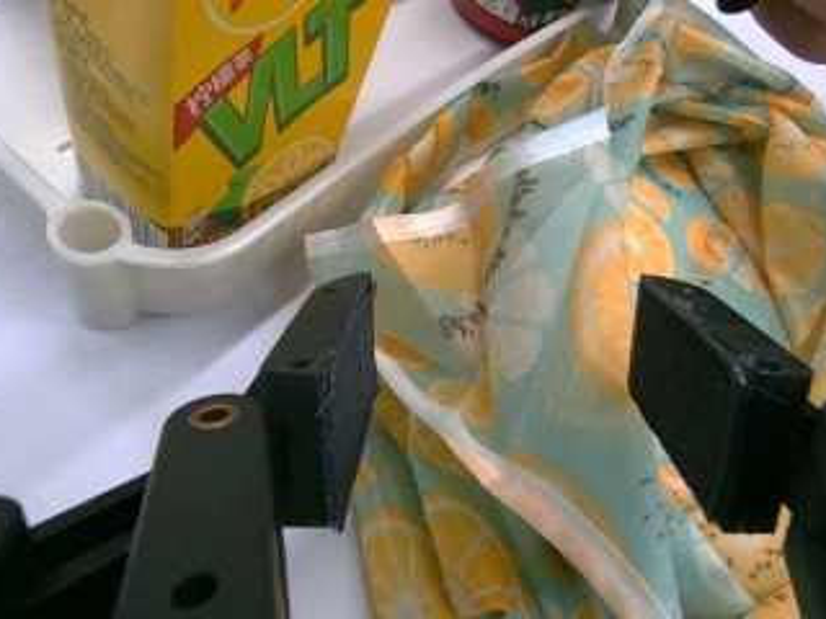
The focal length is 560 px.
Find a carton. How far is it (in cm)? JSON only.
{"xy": [210, 83], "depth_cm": 11.5}
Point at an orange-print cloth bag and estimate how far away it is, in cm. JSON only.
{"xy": [804, 225], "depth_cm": 25.9}
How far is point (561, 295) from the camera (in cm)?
11.8
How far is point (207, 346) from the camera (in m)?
0.16
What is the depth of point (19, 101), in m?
0.17
